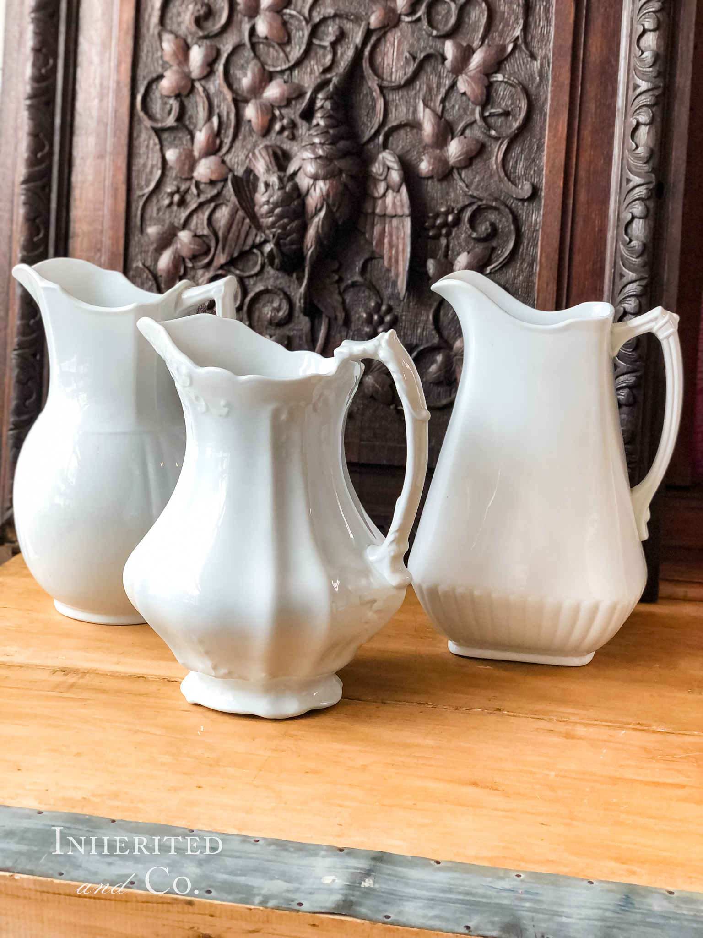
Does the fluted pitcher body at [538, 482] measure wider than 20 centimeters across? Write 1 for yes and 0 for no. 0
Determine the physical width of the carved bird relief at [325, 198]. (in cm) 12.1 centimeters.
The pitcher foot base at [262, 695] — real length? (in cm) 8.7 centimeters.
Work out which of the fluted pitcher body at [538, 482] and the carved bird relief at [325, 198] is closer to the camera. The fluted pitcher body.
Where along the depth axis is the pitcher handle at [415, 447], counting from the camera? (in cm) 70.6 centimeters.
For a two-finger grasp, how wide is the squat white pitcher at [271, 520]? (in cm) 13.3 centimeters.
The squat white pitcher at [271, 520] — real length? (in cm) 19.5 centimeters.
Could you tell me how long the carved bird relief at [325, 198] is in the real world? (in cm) 23.4 centimeters.
